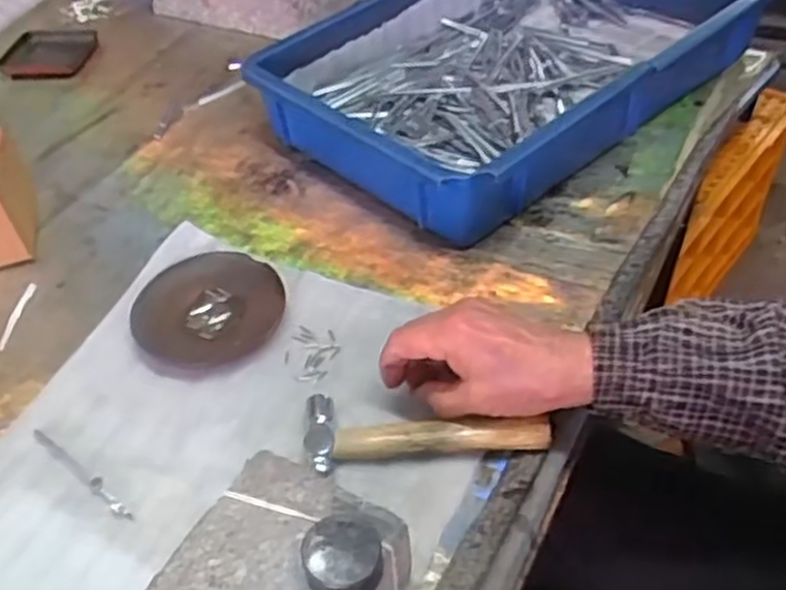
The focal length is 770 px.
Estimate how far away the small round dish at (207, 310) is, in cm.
59.1
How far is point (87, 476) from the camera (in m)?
0.504
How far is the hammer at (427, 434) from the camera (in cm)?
49.5
